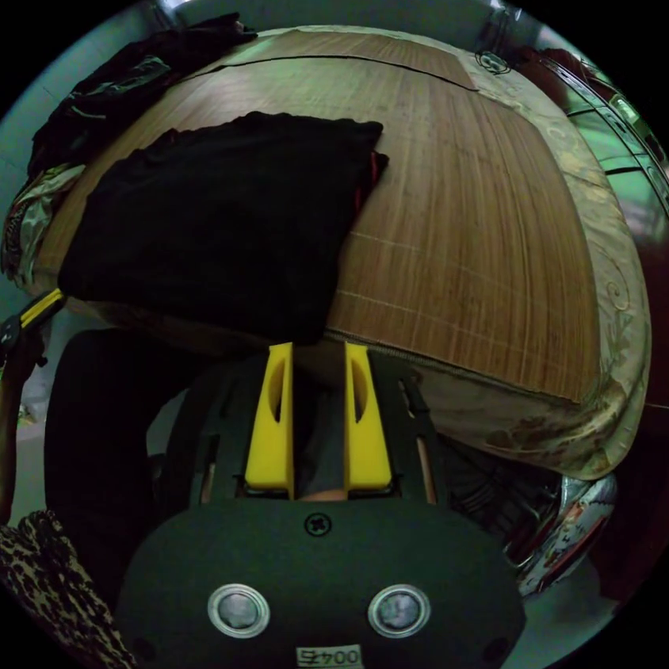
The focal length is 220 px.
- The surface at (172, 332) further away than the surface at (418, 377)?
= Yes
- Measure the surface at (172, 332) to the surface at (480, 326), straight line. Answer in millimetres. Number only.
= 341
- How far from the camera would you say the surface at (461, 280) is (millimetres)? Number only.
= 189
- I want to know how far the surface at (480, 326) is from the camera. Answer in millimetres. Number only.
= 183
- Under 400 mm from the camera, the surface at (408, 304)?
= Yes
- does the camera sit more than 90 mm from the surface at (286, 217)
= Yes
